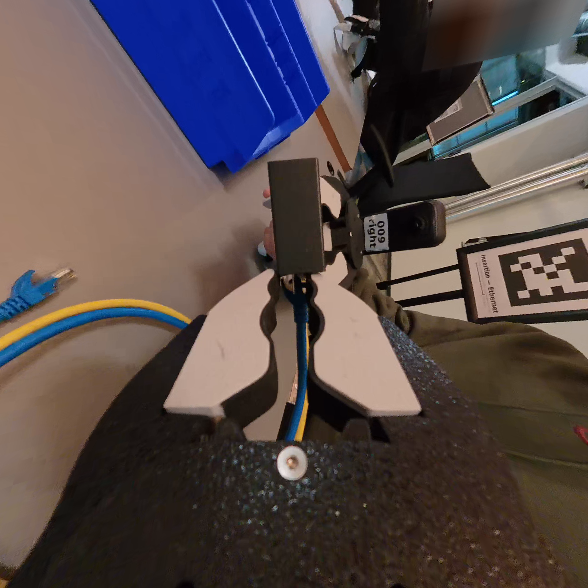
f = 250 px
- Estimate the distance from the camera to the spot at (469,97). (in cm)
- 142.8 cm.
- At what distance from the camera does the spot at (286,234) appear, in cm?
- 11.7 cm.
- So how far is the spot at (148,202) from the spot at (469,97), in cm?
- 197.5 cm.
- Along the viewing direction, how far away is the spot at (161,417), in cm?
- 6.1 cm.
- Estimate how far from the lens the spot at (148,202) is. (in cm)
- 21.4 cm.
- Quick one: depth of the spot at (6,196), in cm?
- 14.6 cm.
